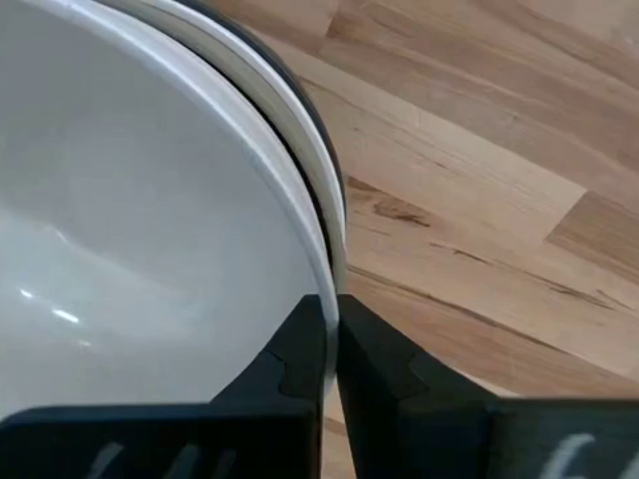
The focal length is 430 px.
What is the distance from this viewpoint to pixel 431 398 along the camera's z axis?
0.198 ft

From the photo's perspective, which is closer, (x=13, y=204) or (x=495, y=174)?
(x=13, y=204)

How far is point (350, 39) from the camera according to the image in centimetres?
18.6

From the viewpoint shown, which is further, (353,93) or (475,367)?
(475,367)

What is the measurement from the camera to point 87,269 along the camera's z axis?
0.152 metres

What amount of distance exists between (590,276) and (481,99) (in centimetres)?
11.6

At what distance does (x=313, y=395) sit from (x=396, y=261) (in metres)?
0.186

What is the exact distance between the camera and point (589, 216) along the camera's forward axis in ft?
0.720

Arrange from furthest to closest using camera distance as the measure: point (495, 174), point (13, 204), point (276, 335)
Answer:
point (495, 174), point (13, 204), point (276, 335)

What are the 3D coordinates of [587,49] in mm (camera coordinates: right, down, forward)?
(109, -77, 182)

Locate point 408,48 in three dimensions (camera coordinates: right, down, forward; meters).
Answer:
(0.037, -0.081, 0.187)

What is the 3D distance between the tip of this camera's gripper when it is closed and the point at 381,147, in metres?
0.121

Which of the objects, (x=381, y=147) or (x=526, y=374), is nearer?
(x=381, y=147)

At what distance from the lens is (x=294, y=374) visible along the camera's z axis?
6.6 centimetres

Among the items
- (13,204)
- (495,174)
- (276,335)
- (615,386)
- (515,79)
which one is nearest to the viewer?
(276,335)

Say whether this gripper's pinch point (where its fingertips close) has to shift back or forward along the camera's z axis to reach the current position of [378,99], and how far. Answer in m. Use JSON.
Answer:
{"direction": "forward", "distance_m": 0.089}

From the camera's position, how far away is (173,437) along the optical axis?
3.4 centimetres

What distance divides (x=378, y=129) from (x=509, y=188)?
7.0 cm

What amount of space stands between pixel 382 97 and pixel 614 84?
3.76 inches

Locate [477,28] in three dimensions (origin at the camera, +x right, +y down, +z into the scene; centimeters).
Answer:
(6.4, -8.7, 18.1)

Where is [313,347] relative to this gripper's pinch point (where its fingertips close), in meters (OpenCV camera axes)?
(-0.005, 0.000, -0.034)

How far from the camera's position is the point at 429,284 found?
0.813 ft

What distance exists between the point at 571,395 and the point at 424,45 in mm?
236

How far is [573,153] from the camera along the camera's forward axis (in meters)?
0.204

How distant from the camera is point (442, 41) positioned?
184 millimetres

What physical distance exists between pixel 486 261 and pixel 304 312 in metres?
0.171

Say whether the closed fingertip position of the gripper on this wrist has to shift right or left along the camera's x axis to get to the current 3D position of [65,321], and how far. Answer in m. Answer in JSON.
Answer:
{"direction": "left", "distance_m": 0.097}
